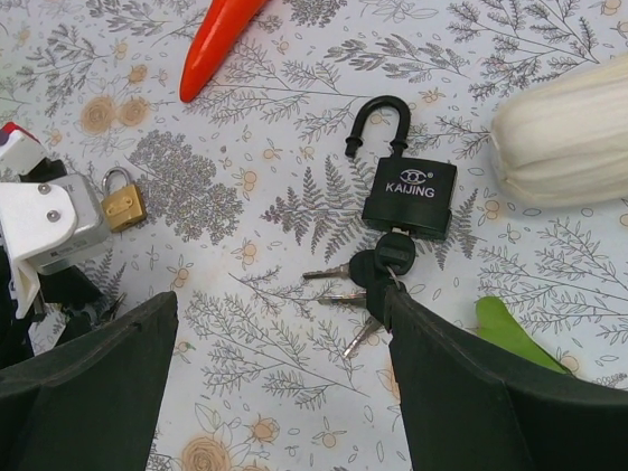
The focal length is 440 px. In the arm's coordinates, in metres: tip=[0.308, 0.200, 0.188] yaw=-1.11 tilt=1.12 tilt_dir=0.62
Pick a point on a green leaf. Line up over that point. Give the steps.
Green leaf: pixel (499, 329)
Spot straight below the gripper: (360, 325)
Error right in the picture ≈ 0.085 m
Error up in the picture ≈ -0.006 m
Picture right, in the arm's axes = (cos(yaw), sin(yaw)) = (cos(-1.11), sin(-1.11)) = (0.445, -0.896)
Picture up, in the arm's axes = (-sin(yaw), cos(yaw)) = (0.896, 0.445)
Move = error right · picture right + error up · picture up = 0.085 · (0.445, -0.896) + (-0.006) · (0.896, 0.445) = (0.032, -0.079) m
Goal = tip + move = (0.308, 0.200) + (0.032, -0.079) = (0.340, 0.121) m
Distance to move = √(0.032² + (-0.079)²) = 0.085 m
Lined up before the move (within 0.02 m)? 0.085 ≥ 0.02, so no
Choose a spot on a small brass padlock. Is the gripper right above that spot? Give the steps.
Small brass padlock: pixel (123, 207)
Spot straight below the gripper: (360, 325)
Error right in the picture ≈ -0.197 m
Error up in the picture ≈ 0.100 m
Picture right, in the arm's axes = (cos(yaw), sin(yaw)) = (cos(-1.11), sin(-1.11)) = (0.445, -0.896)
Picture up, in the arm's axes = (-sin(yaw), cos(yaw)) = (0.896, 0.445)
Move = error right · picture right + error up · picture up = -0.197 · (0.445, -0.896) + 0.100 · (0.896, 0.445) = (0.002, 0.221) m
Goal = tip + move = (0.308, 0.200) + (0.002, 0.221) = (0.310, 0.421) m
Distance to move = √(0.002² + 0.221²) = 0.221 m
Lined up (within 0.02 m)? 0.221 ≥ 0.02, so no
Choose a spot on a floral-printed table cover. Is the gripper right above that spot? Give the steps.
Floral-printed table cover: pixel (275, 422)
Spot straight below the gripper: (360, 325)
Error right in the picture ≈ -0.063 m
Error up in the picture ≈ -0.069 m
Picture right, in the arm's axes = (cos(yaw), sin(yaw)) = (cos(-1.11), sin(-1.11)) = (0.445, -0.896)
Picture up, in the arm's axes = (-sin(yaw), cos(yaw)) = (0.896, 0.445)
Move = error right · picture right + error up · picture up = -0.063 · (0.445, -0.896) + (-0.069) · (0.896, 0.445) = (-0.090, 0.026) m
Goal = tip + move = (0.308, 0.200) + (-0.090, 0.026) = (0.218, 0.226) m
Distance to move = √((-0.090)² + 0.026²) = 0.094 m
Lined up (within 0.02 m)? 0.094 ≥ 0.02, so no
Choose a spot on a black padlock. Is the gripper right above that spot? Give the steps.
Black padlock: pixel (410, 198)
Spot straight below the gripper: (360, 325)
Error right in the picture ≈ 0.040 m
Error up in the picture ≈ 0.080 m
Picture right, in the arm's axes = (cos(yaw), sin(yaw)) = (cos(-1.11), sin(-1.11)) = (0.445, -0.896)
Picture up, in the arm's axes = (-sin(yaw), cos(yaw)) = (0.896, 0.445)
Move = error right · picture right + error up · picture up = 0.040 · (0.445, -0.896) + 0.080 · (0.896, 0.445) = (0.089, 0.000) m
Goal = tip + move = (0.308, 0.200) + (0.089, 0.000) = (0.397, 0.200) m
Distance to move = √(0.089² + 0.000²) = 0.089 m
Lined up (within 0.02 m)? 0.089 ≥ 0.02, so no
